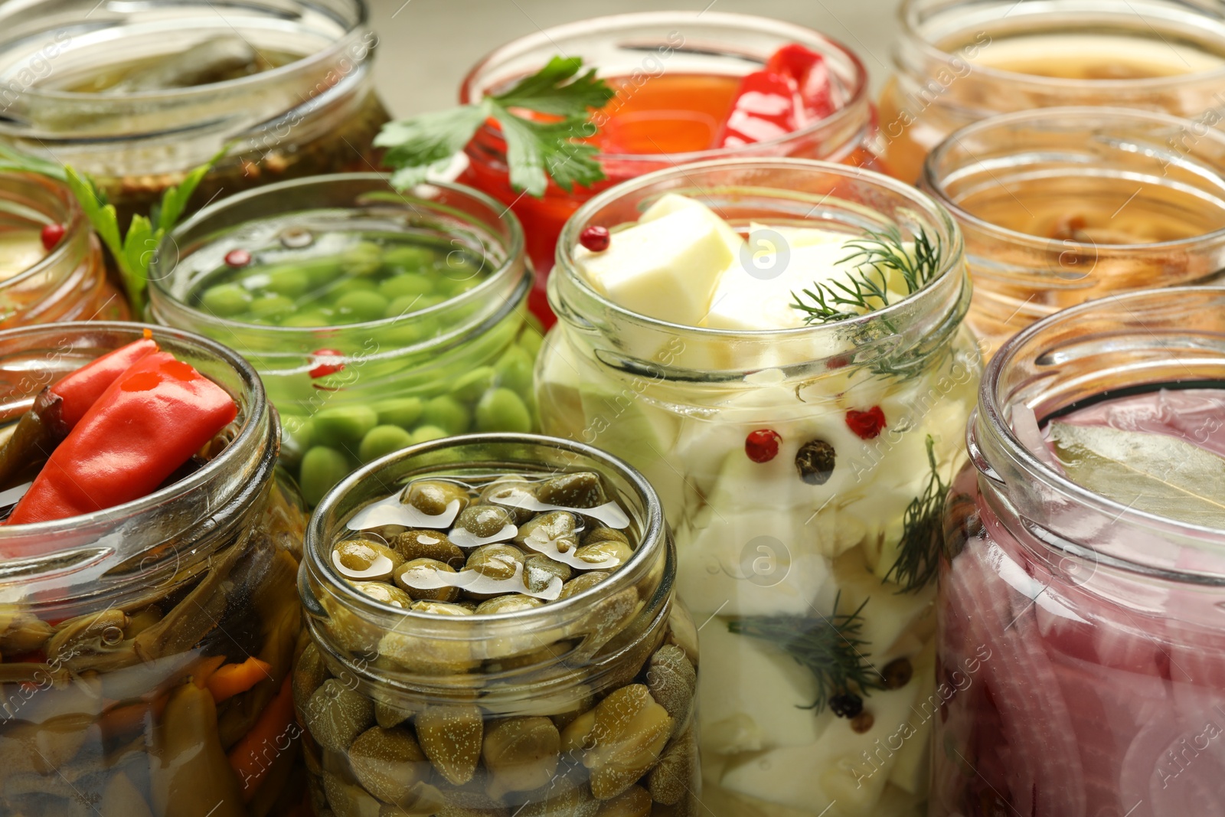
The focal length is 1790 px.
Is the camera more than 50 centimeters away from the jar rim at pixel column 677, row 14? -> No
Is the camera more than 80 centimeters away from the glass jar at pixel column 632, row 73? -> No
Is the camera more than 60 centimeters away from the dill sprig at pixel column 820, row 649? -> No
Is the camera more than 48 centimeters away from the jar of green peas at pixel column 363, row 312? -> No
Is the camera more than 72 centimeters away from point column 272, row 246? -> No
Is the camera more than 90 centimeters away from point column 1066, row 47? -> No
